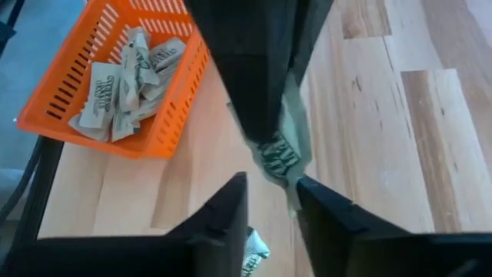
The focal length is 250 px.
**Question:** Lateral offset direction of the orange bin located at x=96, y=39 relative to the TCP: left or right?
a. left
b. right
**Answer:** a

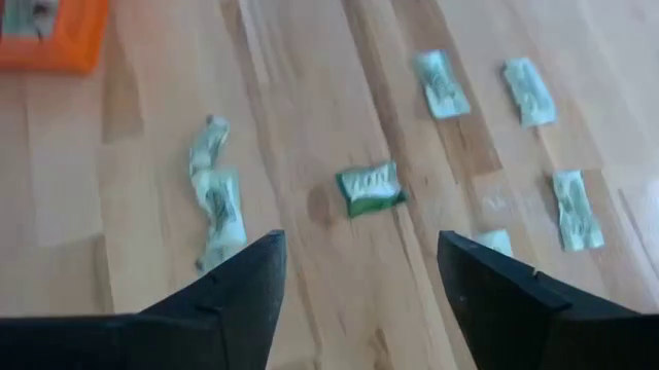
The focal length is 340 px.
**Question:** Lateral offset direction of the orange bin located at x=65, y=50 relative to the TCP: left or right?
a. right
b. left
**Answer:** b

